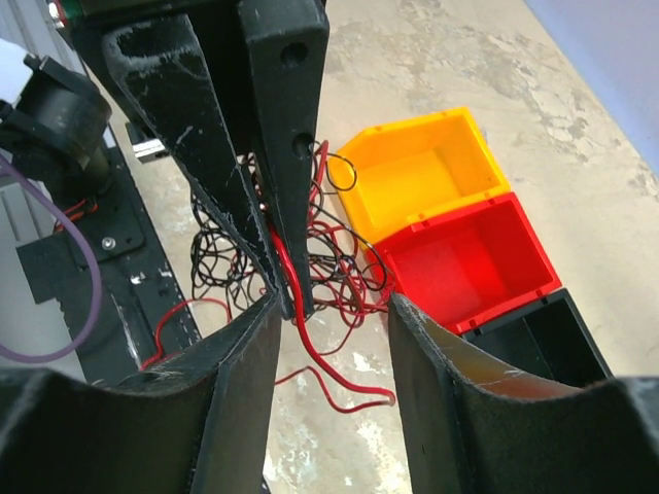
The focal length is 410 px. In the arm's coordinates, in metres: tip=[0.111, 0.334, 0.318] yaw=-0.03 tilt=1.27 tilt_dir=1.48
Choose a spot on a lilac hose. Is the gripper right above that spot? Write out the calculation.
Lilac hose: at (97, 287)
Spot straight below the gripper: (283, 376)
Gap right in the image ≈ -0.176 m
Gap up in the image ≈ 0.069 m
Image right, in the arm's axes = (cos(yaw), sin(yaw)) = (cos(-0.03), sin(-0.03)) = (1.000, -0.030)
Image up, in the arm's axes = (-sin(yaw), cos(yaw)) = (0.030, 1.000)
Move = gap right × image right + gap up × image up = -0.176 × (1.000, -0.030) + 0.069 × (0.030, 1.000) = (-0.174, 0.074) m
Target = tip + move = (0.111, 0.334) + (-0.174, 0.074) = (-0.063, 0.408) m
Distance to move = √((-0.174)² + 0.074²) = 0.189 m
Lined up (within 0.02 m)? 0.189 ≥ 0.02, so no
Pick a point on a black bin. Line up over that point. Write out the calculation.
Black bin: at (543, 339)
Spot straight below the gripper: (283, 376)
Gap right in the image ≈ 0.304 m
Gap up in the image ≈ 0.047 m
Image right, in the arm's axes = (cos(yaw), sin(yaw)) = (cos(-0.03), sin(-0.03)) = (1.000, -0.030)
Image up, in the arm's axes = (-sin(yaw), cos(yaw)) = (0.030, 1.000)
Move = gap right × image right + gap up × image up = 0.304 × (1.000, -0.030) + 0.047 × (0.030, 1.000) = (0.305, 0.038) m
Target = tip + move = (0.111, 0.334) + (0.305, 0.038) = (0.416, 0.372) m
Distance to move = √(0.305² + 0.038²) = 0.307 m
Lined up to begin with (within 0.02 m)? 0.307 ≥ 0.02, so no
